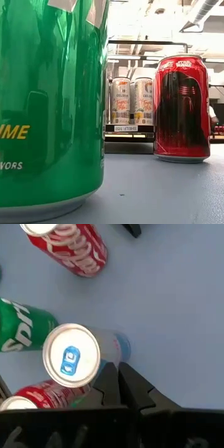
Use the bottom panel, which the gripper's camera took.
<question>Of the blue-tab can at [71, 356] and the surface at [47, 288], which sits deeper in the scene?</question>
<answer>the surface at [47, 288]</answer>
<question>distance camera the surface at [36, 293]</question>
<answer>32.1 centimetres</answer>
<question>Out of the surface at [99, 361] and the surface at [190, 324], which one is the farther away?</question>
<answer>the surface at [190, 324]</answer>
<question>From this vantage point, how far off is the surface at [175, 333]?</question>
<answer>25.4 centimetres</answer>
<question>How far are the surface at [36, 293] and the blue-tab can at [71, 356] from each other?</question>
<answer>20.1 centimetres</answer>
<question>Could you estimate how far the surface at [83, 269] is from the camera?</question>
<answer>26.6 centimetres</answer>
